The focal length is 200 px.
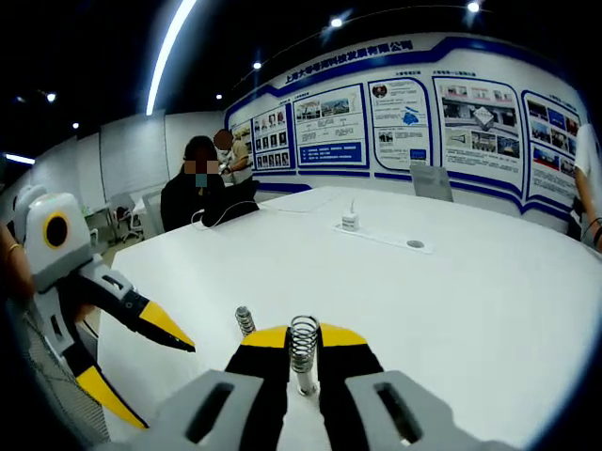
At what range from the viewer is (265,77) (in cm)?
270.1

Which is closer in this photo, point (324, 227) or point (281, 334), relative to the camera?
point (281, 334)

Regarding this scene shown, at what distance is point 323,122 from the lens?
233.5 centimetres

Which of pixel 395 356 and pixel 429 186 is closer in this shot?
pixel 395 356

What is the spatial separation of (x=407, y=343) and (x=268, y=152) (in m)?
3.569

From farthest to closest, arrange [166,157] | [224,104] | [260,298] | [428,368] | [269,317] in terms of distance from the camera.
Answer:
[224,104]
[166,157]
[260,298]
[269,317]
[428,368]

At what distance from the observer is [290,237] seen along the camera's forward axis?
1.583 ft

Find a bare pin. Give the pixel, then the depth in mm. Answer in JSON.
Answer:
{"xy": [306, 381], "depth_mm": 124}

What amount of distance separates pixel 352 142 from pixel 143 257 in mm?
2347

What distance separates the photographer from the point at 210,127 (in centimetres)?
394.5

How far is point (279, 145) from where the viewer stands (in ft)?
9.986

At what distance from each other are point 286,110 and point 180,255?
2.993 m

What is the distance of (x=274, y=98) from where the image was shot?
2.750 meters

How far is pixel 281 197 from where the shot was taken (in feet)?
3.116

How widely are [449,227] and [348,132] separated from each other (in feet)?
6.842

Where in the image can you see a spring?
(304, 353)

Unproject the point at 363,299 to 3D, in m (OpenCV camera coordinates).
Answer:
(0.081, 0.092, 0.252)

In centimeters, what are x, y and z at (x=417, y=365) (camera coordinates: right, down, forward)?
(11.2, 13.3, 14.0)

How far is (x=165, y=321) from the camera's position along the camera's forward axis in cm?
10.6
